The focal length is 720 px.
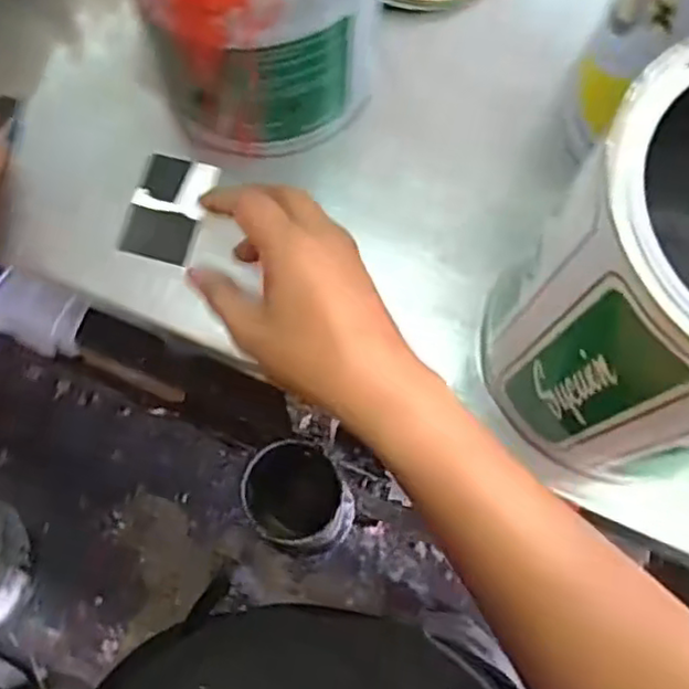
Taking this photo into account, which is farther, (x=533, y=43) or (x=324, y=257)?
(x=533, y=43)

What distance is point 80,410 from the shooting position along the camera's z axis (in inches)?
57.08

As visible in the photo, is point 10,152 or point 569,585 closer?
point 569,585

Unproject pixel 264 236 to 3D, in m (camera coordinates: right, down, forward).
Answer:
(-0.041, -0.054, 0.353)

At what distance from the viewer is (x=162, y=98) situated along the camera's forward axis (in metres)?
0.503

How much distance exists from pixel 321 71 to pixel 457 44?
14.6 cm

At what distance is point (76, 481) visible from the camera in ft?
4.593

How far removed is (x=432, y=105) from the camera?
20.53 inches

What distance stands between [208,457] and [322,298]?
1139mm

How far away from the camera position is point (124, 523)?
138.2 centimetres

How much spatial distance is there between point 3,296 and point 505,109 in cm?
58.2

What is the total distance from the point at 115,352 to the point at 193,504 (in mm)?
427

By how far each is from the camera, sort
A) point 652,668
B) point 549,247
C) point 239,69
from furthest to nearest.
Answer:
point 549,247 → point 239,69 → point 652,668

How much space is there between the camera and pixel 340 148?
1.690 feet

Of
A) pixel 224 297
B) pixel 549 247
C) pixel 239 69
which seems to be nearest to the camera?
pixel 224 297

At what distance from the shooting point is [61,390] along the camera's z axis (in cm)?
145.1

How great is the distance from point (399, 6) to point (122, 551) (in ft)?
3.785

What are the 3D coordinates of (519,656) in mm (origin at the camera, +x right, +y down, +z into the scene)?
(81, 146, 356)

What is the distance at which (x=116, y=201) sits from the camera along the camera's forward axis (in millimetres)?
489

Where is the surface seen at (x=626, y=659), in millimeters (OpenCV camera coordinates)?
(121, 136, 331)

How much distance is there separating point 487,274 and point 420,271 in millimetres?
44

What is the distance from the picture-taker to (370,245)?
19.57 inches

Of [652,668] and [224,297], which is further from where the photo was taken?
[224,297]
